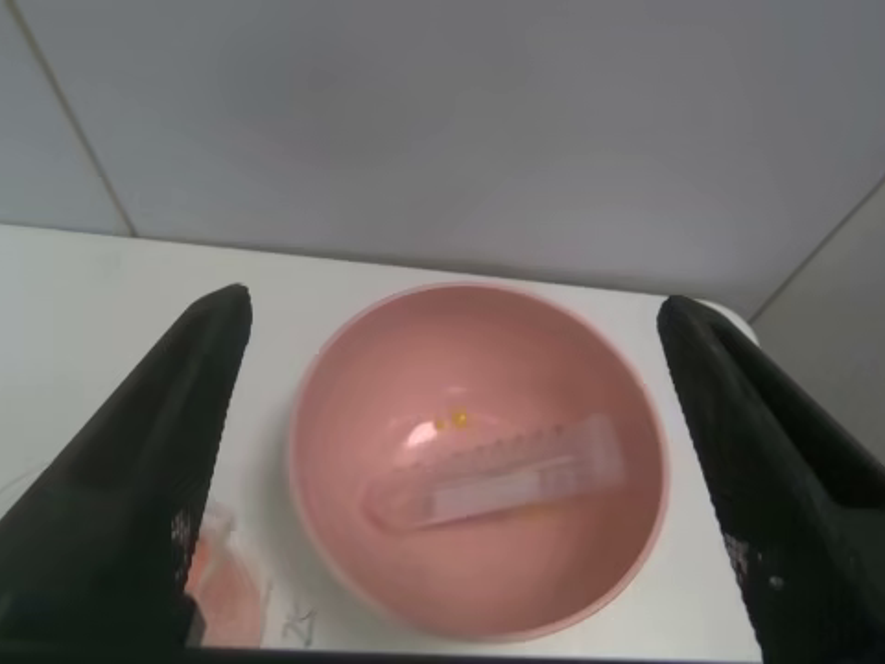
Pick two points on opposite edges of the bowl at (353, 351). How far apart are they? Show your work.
Physical span: about 14.5 cm
Opposite edges: (288, 462), (666, 462)
Span in pixels = 666 - 288 = 378 px
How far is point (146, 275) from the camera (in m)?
0.364
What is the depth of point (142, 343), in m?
0.339
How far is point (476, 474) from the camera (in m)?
0.293
